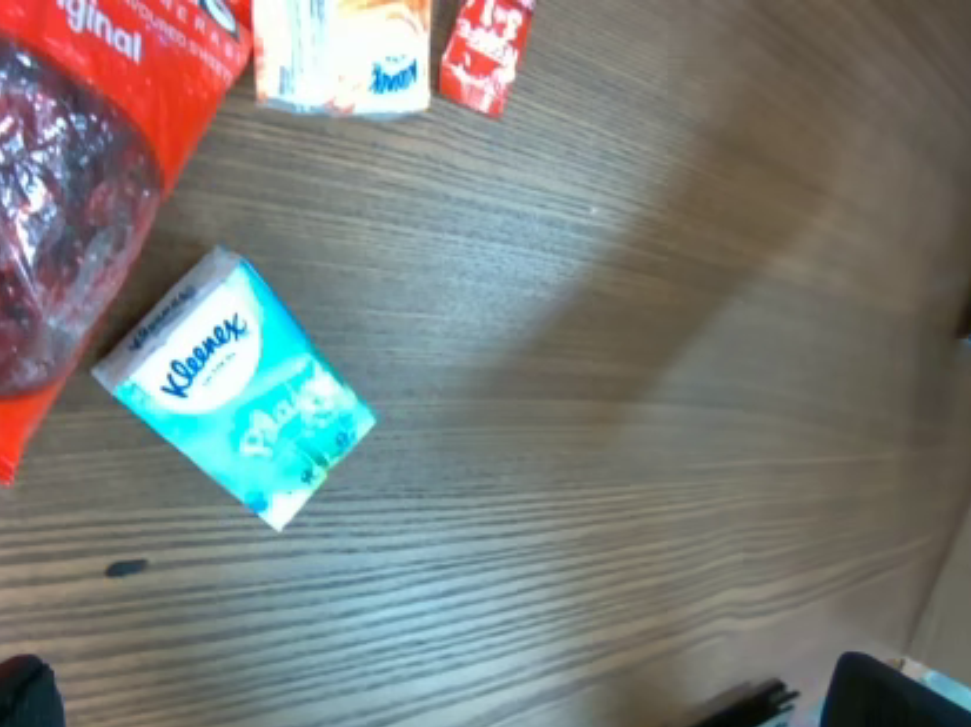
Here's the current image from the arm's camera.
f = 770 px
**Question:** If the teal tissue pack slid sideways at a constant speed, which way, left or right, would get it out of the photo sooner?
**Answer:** left

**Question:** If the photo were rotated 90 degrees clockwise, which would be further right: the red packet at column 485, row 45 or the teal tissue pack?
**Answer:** the red packet

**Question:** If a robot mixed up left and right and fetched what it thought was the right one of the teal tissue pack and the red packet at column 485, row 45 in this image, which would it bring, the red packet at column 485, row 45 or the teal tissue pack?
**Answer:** the teal tissue pack

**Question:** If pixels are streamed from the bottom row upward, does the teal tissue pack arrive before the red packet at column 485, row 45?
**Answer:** yes

